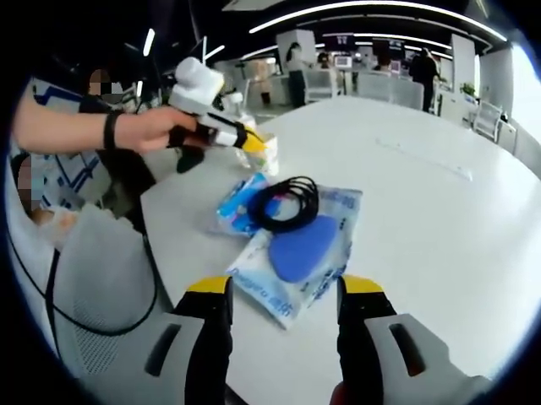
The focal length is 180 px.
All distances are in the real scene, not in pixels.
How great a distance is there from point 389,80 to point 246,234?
113.3 centimetres

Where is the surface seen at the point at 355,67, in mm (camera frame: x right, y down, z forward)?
(1481, -2551, 2569)

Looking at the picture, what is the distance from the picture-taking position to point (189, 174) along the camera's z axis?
18.27 inches

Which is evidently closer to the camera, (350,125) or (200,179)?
(200,179)

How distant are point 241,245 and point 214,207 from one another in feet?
0.378

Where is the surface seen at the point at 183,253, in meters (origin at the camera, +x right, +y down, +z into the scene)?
(-0.161, 0.094, 0.257)

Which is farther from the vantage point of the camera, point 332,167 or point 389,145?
point 389,145

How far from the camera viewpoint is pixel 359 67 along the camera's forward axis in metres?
2.553

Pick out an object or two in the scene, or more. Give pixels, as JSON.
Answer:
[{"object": "black cable coil", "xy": [284, 201]}]

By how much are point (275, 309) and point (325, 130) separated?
513 millimetres

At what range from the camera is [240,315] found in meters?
0.174

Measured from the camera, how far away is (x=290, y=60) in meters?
2.783

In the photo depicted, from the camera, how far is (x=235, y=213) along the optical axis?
268 millimetres

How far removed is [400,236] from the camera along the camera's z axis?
21.1 cm

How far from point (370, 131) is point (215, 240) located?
525 millimetres

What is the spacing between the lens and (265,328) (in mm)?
159

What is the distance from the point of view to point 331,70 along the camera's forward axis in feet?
6.528

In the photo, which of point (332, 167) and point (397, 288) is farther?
point (332, 167)
